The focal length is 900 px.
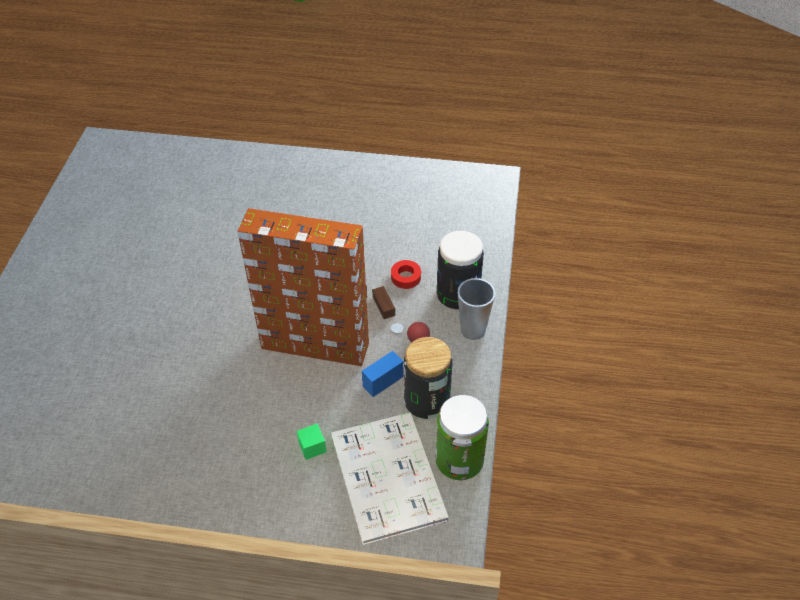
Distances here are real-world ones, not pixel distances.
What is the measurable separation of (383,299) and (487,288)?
0.682ft

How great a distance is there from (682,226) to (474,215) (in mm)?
1463

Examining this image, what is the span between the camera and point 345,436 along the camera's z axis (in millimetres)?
1538

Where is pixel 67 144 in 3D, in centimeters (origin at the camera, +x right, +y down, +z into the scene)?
(-125.5, -58.7, 341.5)

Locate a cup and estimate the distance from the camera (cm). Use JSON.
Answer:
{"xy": [475, 314], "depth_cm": 161.9}

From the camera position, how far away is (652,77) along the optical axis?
12.013 ft

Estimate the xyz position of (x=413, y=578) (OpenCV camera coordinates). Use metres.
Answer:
(0.015, 0.315, 1.021)

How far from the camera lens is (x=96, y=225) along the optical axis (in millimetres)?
1889

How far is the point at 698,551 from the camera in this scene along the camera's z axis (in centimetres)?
234.9

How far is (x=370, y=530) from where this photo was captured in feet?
4.680

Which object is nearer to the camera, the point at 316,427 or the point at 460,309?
the point at 316,427

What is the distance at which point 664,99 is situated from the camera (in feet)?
11.708

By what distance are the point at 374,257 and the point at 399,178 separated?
0.241 m

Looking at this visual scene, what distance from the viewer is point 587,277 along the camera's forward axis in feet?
9.728

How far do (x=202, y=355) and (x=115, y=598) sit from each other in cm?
54.4

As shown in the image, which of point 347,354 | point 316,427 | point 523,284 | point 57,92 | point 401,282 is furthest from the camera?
point 57,92

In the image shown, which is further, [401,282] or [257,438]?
[401,282]

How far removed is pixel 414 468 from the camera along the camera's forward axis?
58.96 inches
